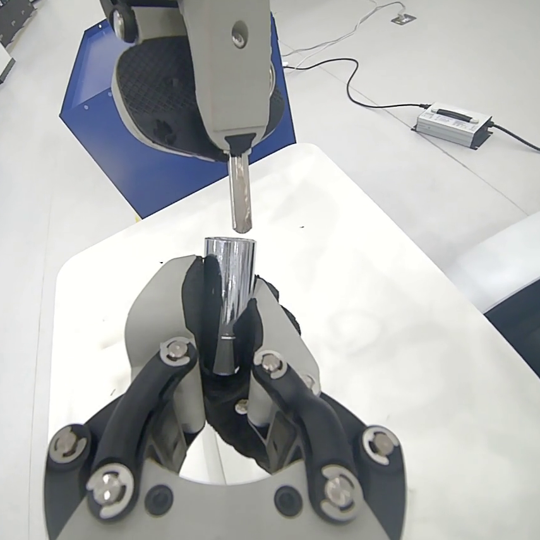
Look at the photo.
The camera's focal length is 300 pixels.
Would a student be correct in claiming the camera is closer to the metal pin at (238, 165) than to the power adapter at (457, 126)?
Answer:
yes
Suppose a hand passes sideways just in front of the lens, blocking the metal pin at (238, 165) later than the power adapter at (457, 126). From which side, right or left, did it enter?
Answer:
right
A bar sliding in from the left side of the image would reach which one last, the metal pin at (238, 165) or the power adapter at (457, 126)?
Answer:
the power adapter
